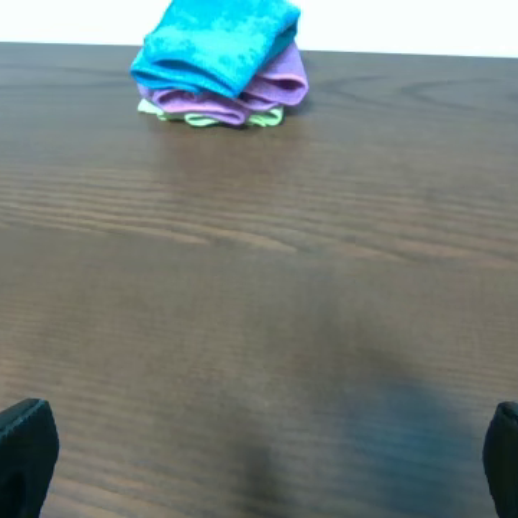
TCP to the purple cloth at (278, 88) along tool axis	38.1 cm
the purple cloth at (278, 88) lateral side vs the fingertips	right
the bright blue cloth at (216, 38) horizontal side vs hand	left
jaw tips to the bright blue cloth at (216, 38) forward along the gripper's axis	36.2 cm
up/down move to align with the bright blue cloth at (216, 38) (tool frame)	up by 6.8 cm
